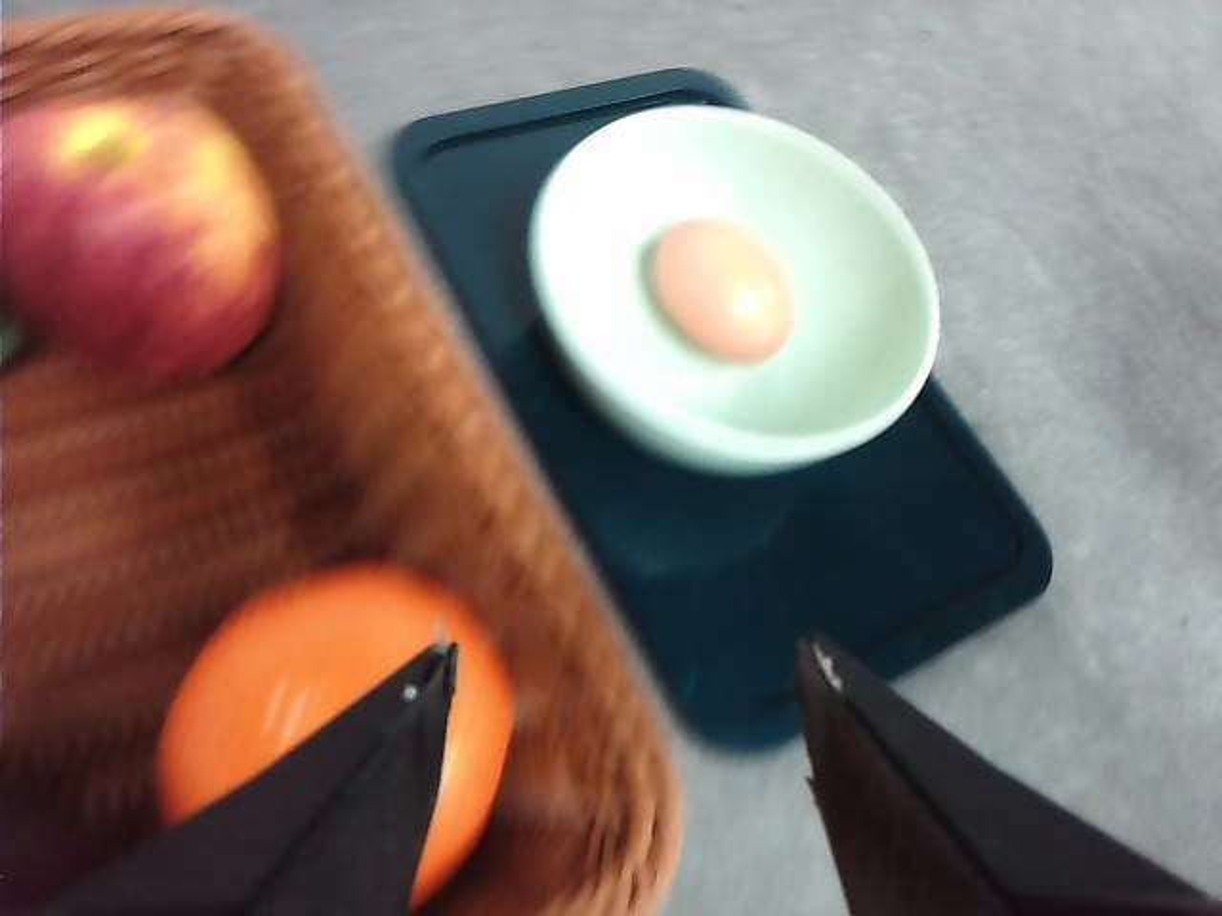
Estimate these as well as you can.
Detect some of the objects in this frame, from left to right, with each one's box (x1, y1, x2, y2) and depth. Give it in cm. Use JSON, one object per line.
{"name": "brown woven basket", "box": [0, 10, 680, 916], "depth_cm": 25.1}
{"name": "red apple", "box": [0, 97, 281, 376], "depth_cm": 21.7}
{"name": "orange fruit", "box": [157, 563, 514, 906], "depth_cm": 19.1}
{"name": "dark green tray", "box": [393, 71, 1052, 746], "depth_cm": 32.2}
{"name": "light green bowl", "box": [529, 107, 939, 473], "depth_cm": 31.8}
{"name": "egg", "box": [647, 218, 794, 363], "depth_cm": 33.6}

